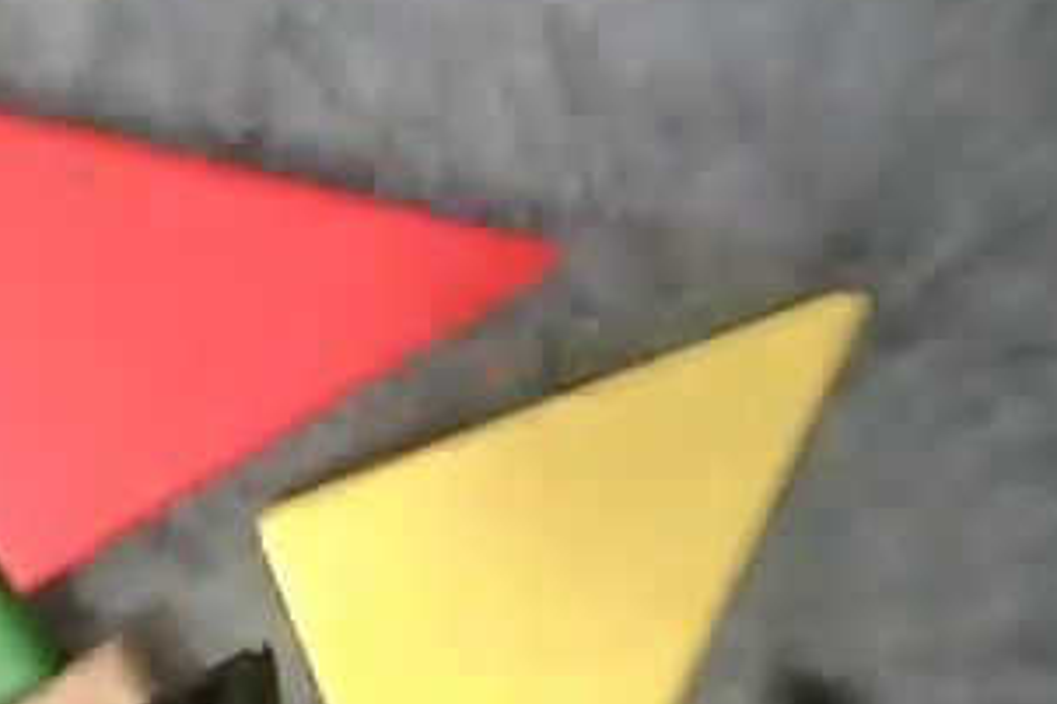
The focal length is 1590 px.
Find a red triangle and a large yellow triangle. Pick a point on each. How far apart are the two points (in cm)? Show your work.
Red triangle: at (89, 313), depth ≈ 17.0 cm
Large yellow triangle: at (502, 593), depth ≈ 17.5 cm
Difference across the image ≈ 5.4 cm
Depth difference = 17.5 − 17.0 = 0.5 cm
Distance = √(difference across the image² + depth difference²) = √(5.4² + 0.5²) = 5.4 cm
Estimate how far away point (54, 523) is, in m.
0.172
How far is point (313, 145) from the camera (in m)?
0.176
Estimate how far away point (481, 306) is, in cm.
17.0
